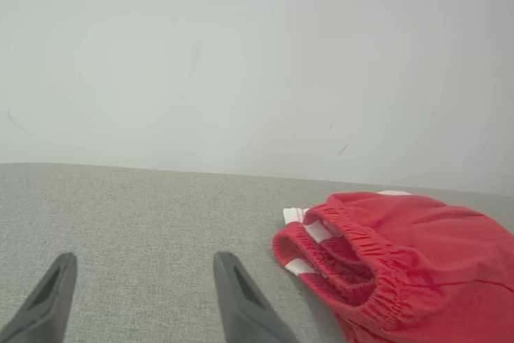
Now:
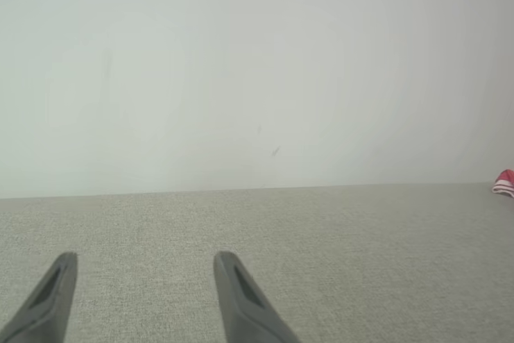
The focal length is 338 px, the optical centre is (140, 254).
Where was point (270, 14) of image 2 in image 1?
[357, 15]
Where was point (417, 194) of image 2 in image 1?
[484, 201]
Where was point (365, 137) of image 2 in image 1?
[438, 143]
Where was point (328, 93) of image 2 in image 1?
[406, 96]
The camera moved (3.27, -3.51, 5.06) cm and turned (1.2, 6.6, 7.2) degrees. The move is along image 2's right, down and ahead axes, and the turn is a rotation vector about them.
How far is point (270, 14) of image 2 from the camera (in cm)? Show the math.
In image 1: (357, 15)
Lens distortion: too large to triangulate
Depth by eye ≈ 45.8 cm
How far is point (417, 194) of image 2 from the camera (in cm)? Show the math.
In image 1: (484, 201)
Lens distortion: too large to triangulate
Depth by eye ≈ 39.9 cm
